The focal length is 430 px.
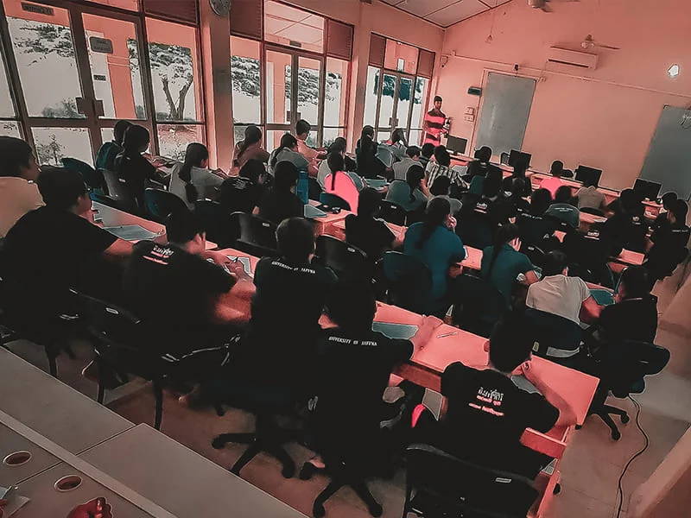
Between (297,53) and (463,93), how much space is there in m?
4.99

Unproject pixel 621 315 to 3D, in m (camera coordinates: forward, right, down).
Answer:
(2.48, 1.61, 0.33)

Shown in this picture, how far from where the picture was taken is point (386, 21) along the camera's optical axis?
8.46 meters

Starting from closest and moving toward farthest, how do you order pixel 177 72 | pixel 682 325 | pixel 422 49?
pixel 682 325
pixel 177 72
pixel 422 49

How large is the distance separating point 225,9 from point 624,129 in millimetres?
8116

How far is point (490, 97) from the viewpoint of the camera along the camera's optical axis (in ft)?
33.1

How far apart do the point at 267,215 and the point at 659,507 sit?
2914 millimetres

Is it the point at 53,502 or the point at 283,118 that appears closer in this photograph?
the point at 53,502

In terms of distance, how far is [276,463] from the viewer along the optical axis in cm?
227

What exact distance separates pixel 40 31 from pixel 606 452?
20.2 feet

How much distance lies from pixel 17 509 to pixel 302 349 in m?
1.15

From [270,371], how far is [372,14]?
802 centimetres

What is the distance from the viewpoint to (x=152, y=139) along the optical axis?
5625 millimetres

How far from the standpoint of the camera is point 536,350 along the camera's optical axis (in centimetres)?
275

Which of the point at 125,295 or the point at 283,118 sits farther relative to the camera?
the point at 283,118

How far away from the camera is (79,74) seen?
4715 millimetres

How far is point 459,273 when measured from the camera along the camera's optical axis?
11.0 feet

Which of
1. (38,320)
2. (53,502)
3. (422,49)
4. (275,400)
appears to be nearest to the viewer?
(53,502)

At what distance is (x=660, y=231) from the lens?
4703 mm

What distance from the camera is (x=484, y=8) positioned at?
9477mm

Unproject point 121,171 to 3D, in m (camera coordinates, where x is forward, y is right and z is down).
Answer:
(3.90, -2.05, -0.80)

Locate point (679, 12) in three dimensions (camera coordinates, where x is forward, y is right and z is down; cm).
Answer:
(802, 628, -464)
